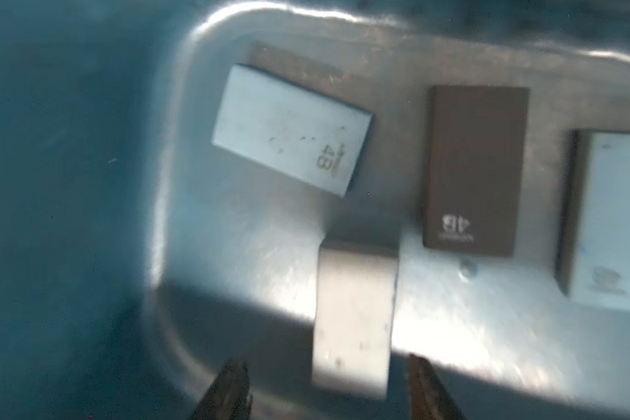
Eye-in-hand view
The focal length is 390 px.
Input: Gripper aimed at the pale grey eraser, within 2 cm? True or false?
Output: true
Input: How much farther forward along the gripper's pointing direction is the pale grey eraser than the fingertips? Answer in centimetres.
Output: 2.4
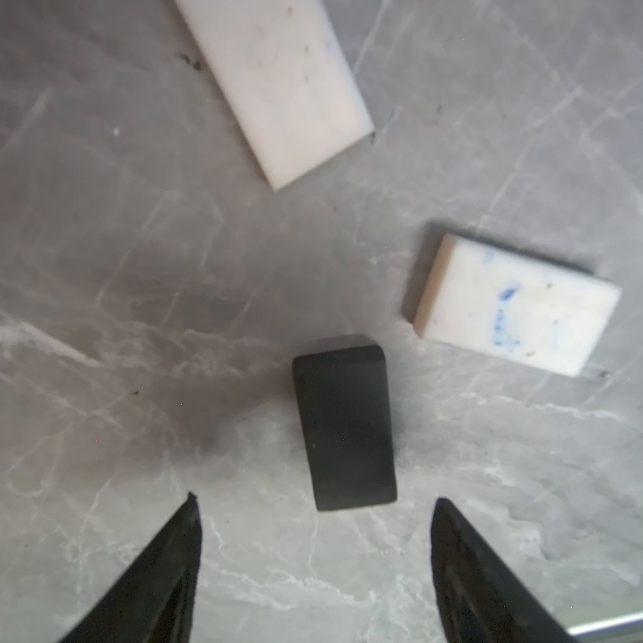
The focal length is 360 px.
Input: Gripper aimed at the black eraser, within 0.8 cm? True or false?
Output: false
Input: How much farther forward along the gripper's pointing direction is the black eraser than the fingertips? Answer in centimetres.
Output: 1.3
